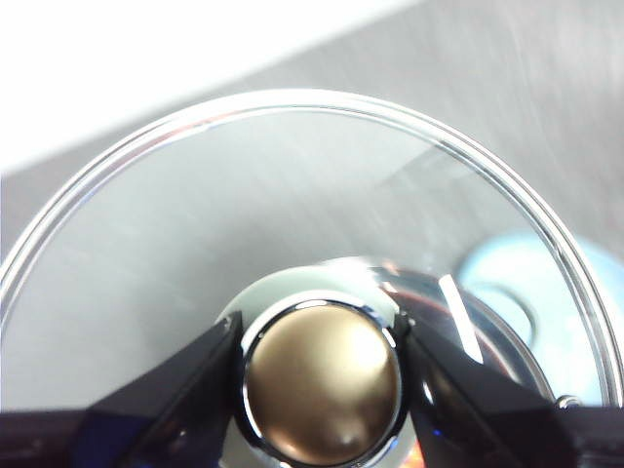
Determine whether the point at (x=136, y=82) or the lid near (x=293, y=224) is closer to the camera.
lid near (x=293, y=224)

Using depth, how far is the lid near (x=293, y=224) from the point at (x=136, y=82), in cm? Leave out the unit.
32.9

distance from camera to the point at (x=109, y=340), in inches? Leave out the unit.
19.1

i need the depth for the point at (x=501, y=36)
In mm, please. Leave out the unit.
763

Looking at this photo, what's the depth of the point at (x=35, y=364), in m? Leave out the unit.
0.476

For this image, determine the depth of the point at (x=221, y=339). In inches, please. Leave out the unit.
4.3

